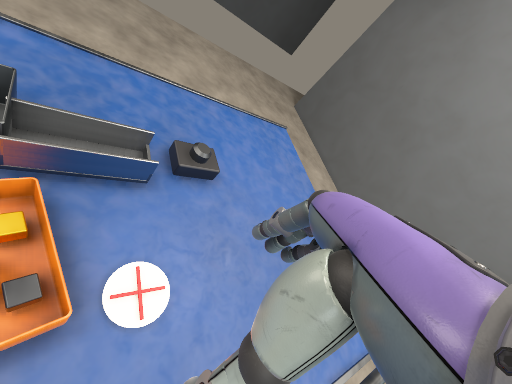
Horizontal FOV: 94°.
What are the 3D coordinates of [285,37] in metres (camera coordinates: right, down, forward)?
(0.640, -3.351, 5.196)

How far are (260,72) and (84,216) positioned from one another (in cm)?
383.6

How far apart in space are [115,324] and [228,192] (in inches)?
16.03

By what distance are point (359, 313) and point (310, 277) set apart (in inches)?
0.69

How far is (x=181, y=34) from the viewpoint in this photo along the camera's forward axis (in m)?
2.79

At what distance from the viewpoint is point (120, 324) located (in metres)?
0.38

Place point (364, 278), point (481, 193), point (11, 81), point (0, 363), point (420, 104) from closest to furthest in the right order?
1. point (364, 278)
2. point (0, 363)
3. point (11, 81)
4. point (481, 193)
5. point (420, 104)

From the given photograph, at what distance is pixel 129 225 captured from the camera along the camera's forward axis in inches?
18.75

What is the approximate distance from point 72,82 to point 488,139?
294.5 cm

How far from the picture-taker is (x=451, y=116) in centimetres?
233.1

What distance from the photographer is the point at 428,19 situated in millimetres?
2545

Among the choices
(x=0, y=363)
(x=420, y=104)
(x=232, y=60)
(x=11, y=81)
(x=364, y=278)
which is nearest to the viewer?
(x=364, y=278)

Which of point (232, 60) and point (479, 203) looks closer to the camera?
point (479, 203)

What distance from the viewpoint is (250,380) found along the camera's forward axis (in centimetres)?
8.6

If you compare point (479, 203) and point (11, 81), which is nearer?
point (11, 81)

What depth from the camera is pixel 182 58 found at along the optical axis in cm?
251.9

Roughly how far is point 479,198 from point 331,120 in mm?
1845

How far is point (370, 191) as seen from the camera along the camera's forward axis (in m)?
2.85

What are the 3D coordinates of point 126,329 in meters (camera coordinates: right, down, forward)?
(-0.209, 0.222, 0.387)

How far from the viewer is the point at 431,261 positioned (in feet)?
0.20

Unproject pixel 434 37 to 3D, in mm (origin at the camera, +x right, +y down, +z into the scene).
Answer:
(1855, -1606, 2490)

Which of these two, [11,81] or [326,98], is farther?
[326,98]

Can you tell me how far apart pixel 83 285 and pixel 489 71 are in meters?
3.21
